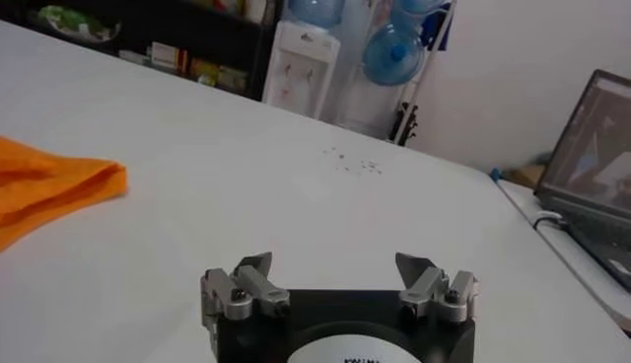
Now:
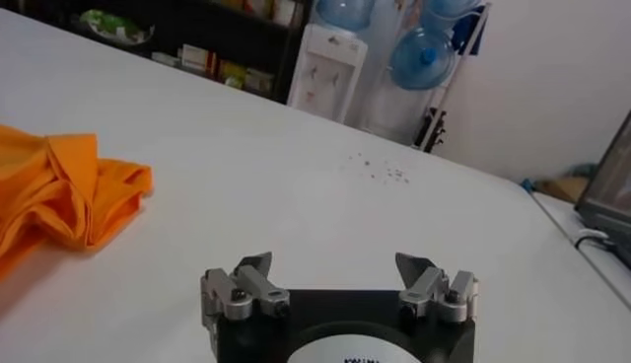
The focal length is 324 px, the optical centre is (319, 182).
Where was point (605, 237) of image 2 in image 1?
[559, 217]
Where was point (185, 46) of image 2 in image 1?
[155, 44]
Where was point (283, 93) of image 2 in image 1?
[257, 90]
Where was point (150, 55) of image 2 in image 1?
[117, 53]
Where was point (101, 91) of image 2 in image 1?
[72, 92]
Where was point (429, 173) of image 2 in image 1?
[401, 165]
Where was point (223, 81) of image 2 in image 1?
[195, 79]
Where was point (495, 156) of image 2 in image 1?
[465, 147]
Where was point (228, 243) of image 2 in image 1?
[211, 237]
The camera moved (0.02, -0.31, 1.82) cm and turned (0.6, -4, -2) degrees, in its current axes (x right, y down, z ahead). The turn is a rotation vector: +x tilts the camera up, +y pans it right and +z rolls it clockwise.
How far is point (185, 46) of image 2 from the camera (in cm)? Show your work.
Match in image 1: (155, 44)
Lens distortion: small
With the camera's turn undone = (155, 44) rotated by (-0.6, 4, 2) degrees = (188, 47)
Disparity in x = 188 - 185 = 3 px, too small to triangulate
Estimated depth ≈ 177.5 cm
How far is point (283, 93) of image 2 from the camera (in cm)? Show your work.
Match in image 1: (257, 90)
Lens distortion: small
With the camera's turn undone = (257, 90) rotated by (-0.6, 4, 2) degrees = (283, 93)
Disparity in x = 283 - 283 = 0 px, too small to triangulate
Estimated depth ≈ 184.6 cm
